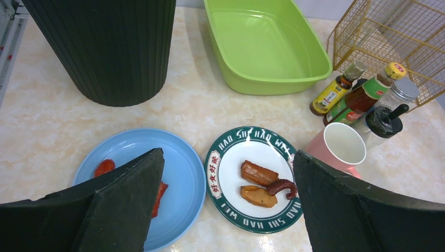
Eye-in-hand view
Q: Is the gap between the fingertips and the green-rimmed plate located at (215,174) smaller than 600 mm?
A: yes
